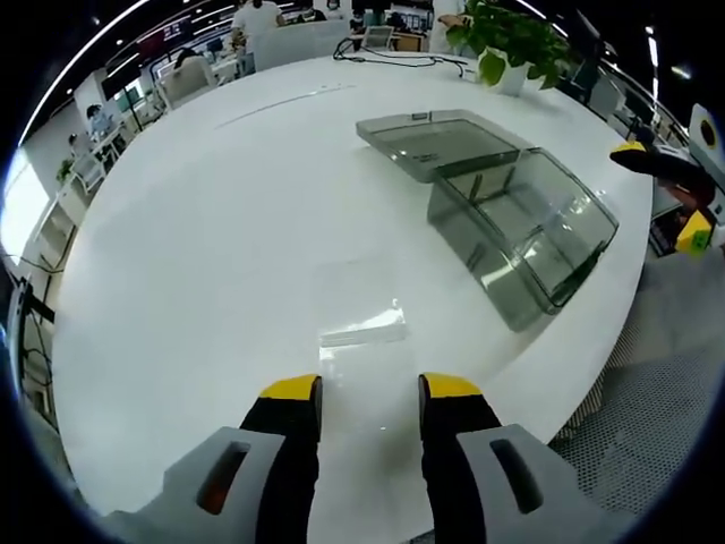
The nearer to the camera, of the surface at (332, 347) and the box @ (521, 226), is the surface at (332, 347).
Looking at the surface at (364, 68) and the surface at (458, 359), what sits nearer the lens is the surface at (458, 359).
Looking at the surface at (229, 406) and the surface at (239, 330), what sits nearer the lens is the surface at (229, 406).
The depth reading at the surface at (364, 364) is 12.7cm.
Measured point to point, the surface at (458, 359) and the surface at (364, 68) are 72.2cm apart.
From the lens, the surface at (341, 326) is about 13.8cm away.
